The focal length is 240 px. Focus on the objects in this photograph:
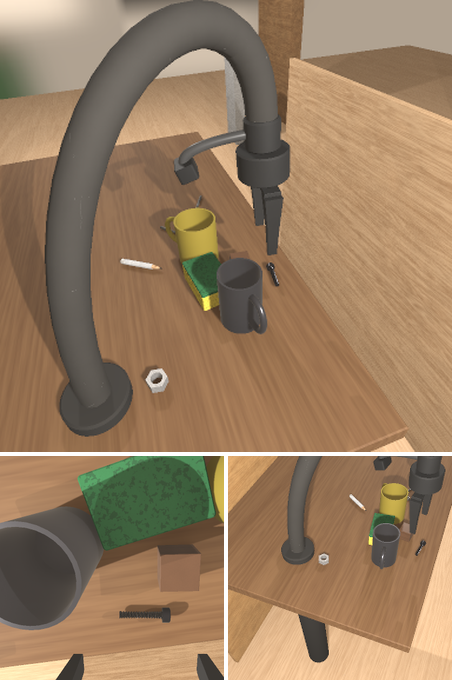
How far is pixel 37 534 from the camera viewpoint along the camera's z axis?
23.4 centimetres

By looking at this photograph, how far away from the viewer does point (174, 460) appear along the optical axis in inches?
6.67

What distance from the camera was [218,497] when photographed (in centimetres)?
16.7

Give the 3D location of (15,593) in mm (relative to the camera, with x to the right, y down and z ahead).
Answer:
(-68, 18, 182)

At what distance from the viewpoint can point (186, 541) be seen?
22.5 centimetres

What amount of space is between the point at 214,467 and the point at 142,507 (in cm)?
6.3

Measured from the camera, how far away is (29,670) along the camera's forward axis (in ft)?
3.90

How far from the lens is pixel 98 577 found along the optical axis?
0.25m

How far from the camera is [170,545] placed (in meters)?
0.23

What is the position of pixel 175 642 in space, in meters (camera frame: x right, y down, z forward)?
(0.070, 0.083, 0.262)

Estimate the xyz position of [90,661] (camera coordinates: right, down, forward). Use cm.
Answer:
(-6.9, 31.0, 81.3)

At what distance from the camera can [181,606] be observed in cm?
24.7

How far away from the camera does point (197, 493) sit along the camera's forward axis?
17.5 centimetres
